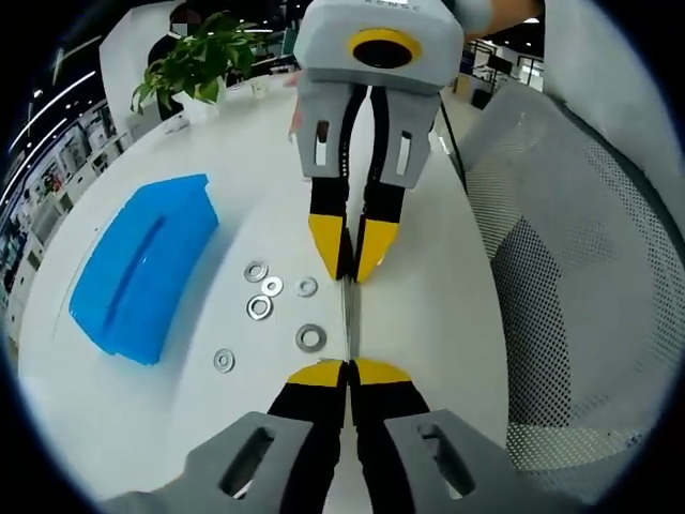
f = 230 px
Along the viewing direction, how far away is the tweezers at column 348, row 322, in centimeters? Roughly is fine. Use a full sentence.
In this image, the depth of the tweezers at column 348, row 322 is roughly 14 centimeters.
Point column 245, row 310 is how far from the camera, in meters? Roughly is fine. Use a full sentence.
Point column 245, row 310 sits 0.15 meters from the camera.
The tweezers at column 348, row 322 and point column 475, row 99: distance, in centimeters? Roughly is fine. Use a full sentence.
A string stretched from the tweezers at column 348, row 322 to point column 475, row 99 would measure 537 centimeters.
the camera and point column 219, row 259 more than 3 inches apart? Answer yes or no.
yes
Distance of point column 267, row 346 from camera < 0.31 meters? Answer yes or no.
yes
